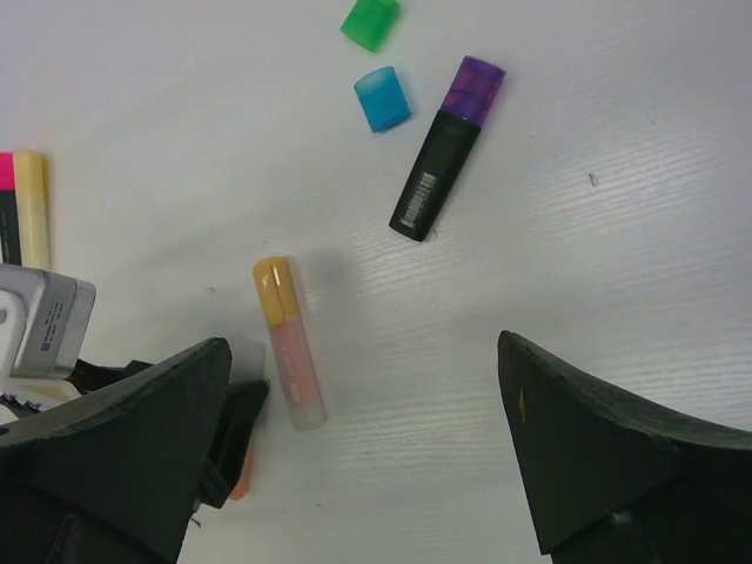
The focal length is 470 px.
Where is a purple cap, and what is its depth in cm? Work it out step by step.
Pixel: (478, 79)
Edge pixels: (461, 117), (486, 63)
Span in the image = sqrt((486 - 461)^2 + (117 - 63)^2) = 60 px
True span: about 3.2 cm
Depth = focal length * true span / span in the image = 470 * 3.2 / 60 = 25.1 cm
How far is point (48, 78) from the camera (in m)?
0.39
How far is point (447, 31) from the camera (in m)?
0.27
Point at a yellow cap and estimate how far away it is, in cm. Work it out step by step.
Pixel: (275, 288)
Edge pixels: (268, 259), (283, 323)
Span in the image = sqrt((283 - 268)^2 + (323 - 259)^2) = 66 px
True span: about 4.3 cm
Depth = focal length * true span / span in the image = 470 * 4.3 / 66 = 30.6 cm
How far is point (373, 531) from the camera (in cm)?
30.4
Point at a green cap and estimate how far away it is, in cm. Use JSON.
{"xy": [371, 18], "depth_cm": 27.4}
